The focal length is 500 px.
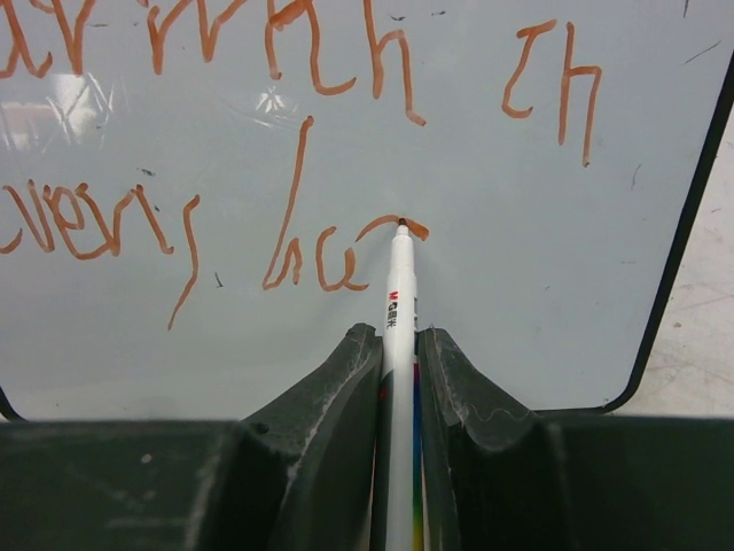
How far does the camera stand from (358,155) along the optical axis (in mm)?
170

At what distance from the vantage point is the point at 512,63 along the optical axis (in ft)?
0.498

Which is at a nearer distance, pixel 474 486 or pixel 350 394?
pixel 474 486

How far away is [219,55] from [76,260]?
9.9cm

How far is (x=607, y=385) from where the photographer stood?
220 mm

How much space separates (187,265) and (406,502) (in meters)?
0.134

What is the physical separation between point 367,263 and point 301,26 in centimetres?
8.3

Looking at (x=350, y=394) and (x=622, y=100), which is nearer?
(x=350, y=394)

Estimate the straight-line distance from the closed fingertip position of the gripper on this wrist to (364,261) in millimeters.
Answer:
49

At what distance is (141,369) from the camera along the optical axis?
0.225 m

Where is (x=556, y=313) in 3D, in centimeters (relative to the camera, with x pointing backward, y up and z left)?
(-20.0, -1.6, -7.9)

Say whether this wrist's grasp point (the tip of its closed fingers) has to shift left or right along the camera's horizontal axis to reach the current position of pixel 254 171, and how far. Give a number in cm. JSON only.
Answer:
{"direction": "left", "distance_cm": 4.9}

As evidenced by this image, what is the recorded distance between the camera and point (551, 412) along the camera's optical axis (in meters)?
0.229

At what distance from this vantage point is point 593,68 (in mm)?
151

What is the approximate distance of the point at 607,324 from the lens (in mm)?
201

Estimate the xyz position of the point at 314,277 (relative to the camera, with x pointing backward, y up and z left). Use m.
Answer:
(-0.196, -0.001, 0.020)

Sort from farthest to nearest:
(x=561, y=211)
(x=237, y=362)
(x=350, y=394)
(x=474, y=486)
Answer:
(x=237, y=362), (x=561, y=211), (x=350, y=394), (x=474, y=486)

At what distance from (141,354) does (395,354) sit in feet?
0.455

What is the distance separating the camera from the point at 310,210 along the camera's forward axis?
0.182 m

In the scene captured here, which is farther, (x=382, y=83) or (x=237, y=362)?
(x=237, y=362)

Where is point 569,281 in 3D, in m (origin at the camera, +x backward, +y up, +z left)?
(-0.191, -0.003, -0.081)

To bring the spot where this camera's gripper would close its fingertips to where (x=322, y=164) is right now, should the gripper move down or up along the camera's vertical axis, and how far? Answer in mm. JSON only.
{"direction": "up", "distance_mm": 56}

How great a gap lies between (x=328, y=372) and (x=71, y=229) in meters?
0.140

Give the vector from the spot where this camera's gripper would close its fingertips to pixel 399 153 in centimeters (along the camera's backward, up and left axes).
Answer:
(-1.9, 5.9, -0.1)

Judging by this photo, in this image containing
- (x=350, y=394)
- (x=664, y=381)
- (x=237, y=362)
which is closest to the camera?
(x=350, y=394)

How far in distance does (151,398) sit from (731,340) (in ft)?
1.064

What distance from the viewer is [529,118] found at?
0.524 feet
